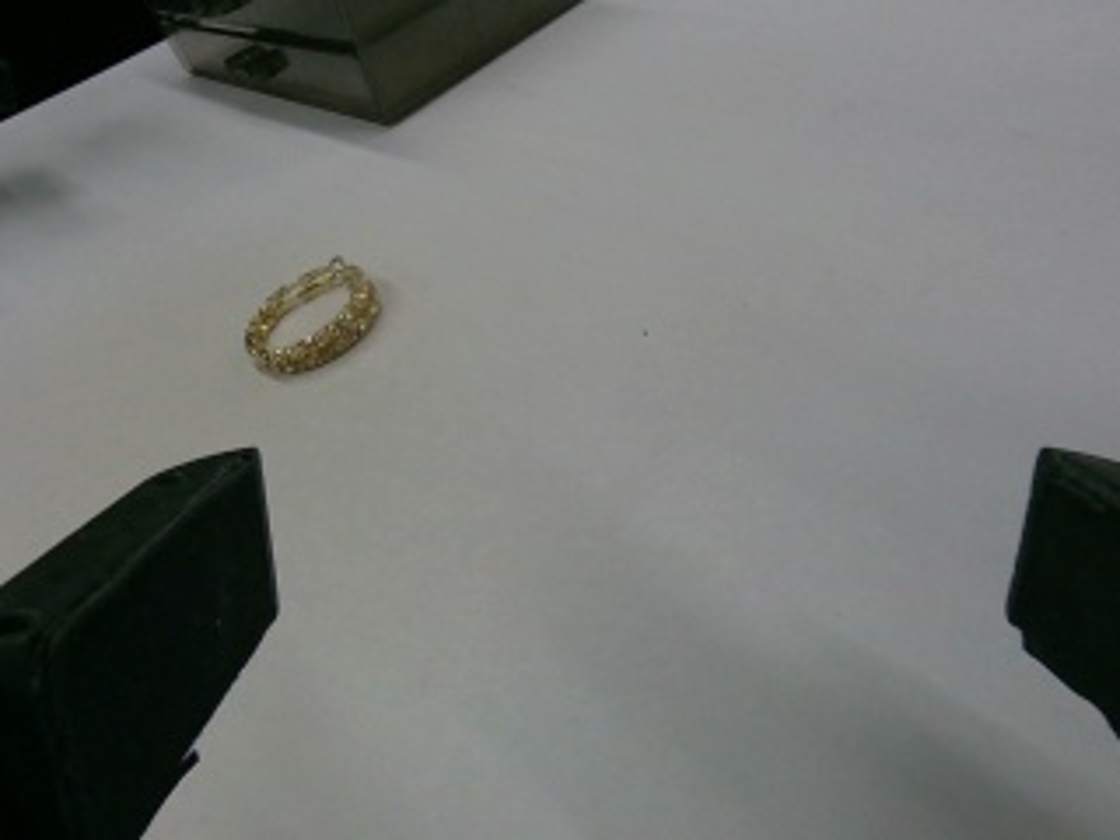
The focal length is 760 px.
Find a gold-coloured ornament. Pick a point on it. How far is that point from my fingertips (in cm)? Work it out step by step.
Where the fingertips would meet: at (629, 463), depth ≈ 11.2 cm
Gold-coloured ornament: at (288, 358), depth ≈ 23.1 cm
Forward = object depth − fingertip depth = 23.1 − 11.2 = 11.9 cm
Right of the fingertips ≈ -9.4 cm
Down from the fingertips ≈ -2.5 cm
Distance = √(forward² + right² + down²) = √(11.9² + (-9.4)² + (-2.5)²) = 15.4 cm
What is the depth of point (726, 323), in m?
0.198
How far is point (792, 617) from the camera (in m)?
0.139
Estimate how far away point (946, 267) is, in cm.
19.2
